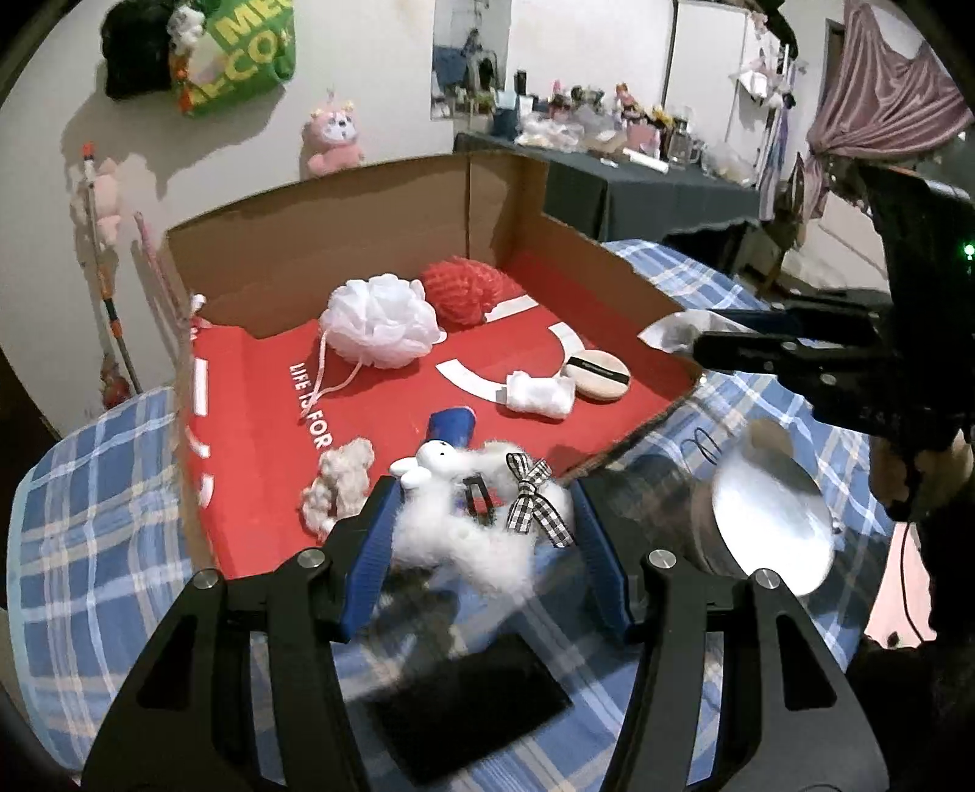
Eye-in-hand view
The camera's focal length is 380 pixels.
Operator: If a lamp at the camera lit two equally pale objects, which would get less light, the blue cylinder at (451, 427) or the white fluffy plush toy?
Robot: the blue cylinder
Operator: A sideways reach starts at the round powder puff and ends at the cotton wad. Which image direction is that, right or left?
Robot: left
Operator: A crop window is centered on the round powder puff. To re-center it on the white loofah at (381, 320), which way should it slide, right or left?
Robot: left
